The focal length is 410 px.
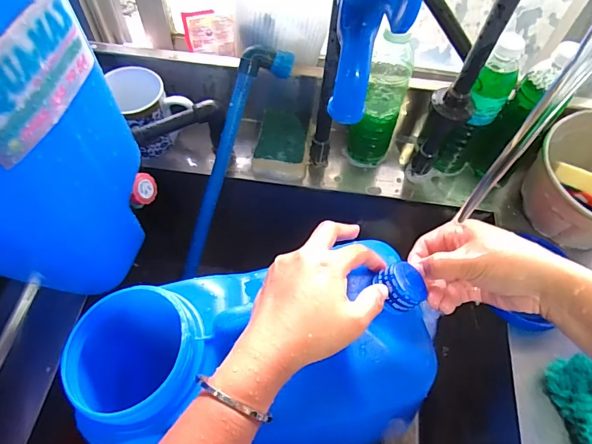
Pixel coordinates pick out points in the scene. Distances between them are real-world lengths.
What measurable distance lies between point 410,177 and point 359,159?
0.264ft

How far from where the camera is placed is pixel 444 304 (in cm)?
34.2

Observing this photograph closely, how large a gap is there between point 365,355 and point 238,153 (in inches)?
15.73

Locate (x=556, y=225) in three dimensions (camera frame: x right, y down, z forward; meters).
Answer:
(0.332, 0.005, 0.517)

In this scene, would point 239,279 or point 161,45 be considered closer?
point 239,279

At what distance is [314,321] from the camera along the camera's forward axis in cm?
28.2

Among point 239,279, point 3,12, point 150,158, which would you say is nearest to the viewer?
point 3,12

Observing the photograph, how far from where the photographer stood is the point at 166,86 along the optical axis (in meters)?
0.612

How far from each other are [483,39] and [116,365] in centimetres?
51.4

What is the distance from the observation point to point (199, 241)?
61.4cm

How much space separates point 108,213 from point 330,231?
22.9cm

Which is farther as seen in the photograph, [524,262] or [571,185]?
[571,185]

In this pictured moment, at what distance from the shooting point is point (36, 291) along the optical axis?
0.496 m

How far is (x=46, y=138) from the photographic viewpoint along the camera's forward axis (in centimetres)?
30.5

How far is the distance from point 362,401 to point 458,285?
0.135 meters

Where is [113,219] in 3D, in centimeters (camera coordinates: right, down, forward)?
(-19.0, -0.3, 42.0)

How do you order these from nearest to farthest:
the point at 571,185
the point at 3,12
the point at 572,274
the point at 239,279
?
the point at 3,12
the point at 572,274
the point at 239,279
the point at 571,185

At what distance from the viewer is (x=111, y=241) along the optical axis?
442mm

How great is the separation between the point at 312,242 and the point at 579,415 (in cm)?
35.1

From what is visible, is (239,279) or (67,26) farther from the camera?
(239,279)

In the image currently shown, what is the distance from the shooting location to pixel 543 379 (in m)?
0.467

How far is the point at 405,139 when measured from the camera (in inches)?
25.39

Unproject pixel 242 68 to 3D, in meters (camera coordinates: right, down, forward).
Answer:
(-0.071, -0.205, 0.542)
